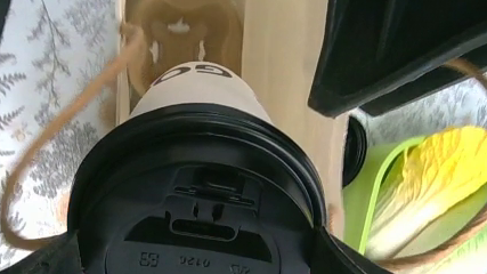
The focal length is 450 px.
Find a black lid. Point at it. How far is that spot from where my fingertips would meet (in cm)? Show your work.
Where the fingertips would meet: at (198, 238), depth ≈ 14.9 cm
Black lid: at (197, 201), depth ≈ 13.3 cm
Forward = object depth − fingertip depth = 13.3 − 14.9 = -1.6 cm
Right of the fingertips ≈ 0.0 cm
Down from the fingertips ≈ -1.3 cm
Total distance = √(forward² + right² + down²) = √((-1.6)² + 0.0² + (-1.3)²) = 2.1 cm
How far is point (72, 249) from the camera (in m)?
0.128
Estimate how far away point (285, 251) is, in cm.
14.2
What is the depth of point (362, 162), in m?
0.536
